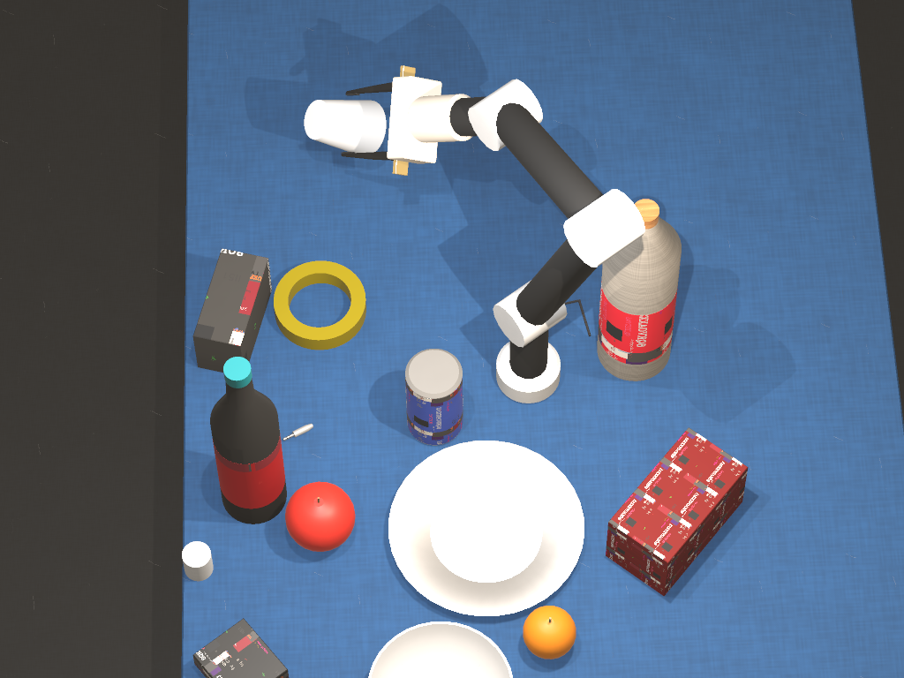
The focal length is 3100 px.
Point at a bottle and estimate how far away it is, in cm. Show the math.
Location: (247, 448)
Edge pixels: (213, 444), (280, 436)
Apparent size = sqrt((280 - 213)^2 + (444 - 436)^2) = 67 px
Actual size: about 7.5 cm
Distance from the camera = focal length * actual size / apparent size = 3100 * 7.5 / 67 = 347.0 cm
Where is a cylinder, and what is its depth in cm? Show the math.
Location: (197, 561)
Edge pixels: (193, 542), (201, 580)
Apparent size = sqrt((201 - 193)^2 + (580 - 542)^2) = 39 px
Actual size: about 4.5 cm
Distance from the camera = focal length * actual size / apparent size = 3100 * 4.5 / 39 = 357.7 cm
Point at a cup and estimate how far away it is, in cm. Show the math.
Location: (346, 124)
Edge pixels: (305, 126), (385, 126)
Apparent size = 385 - 305 = 80 px
Actual size: about 9.7 cm
Distance from the camera = focal length * actual size / apparent size = 3100 * 9.7 / 80 = 375.9 cm
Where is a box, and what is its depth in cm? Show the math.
Location: (675, 511)
Edge pixels: (627, 570), (724, 452)
Apparent size = sqrt((724 - 627)^2 + (570 - 452)^2) = 153 px
Actual size: about 17.5 cm
Distance from the camera = focal length * actual size / apparent size = 3100 * 17.5 / 153 = 354.6 cm
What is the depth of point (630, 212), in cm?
320.8
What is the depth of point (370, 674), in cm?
345.2
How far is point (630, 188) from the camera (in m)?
3.821
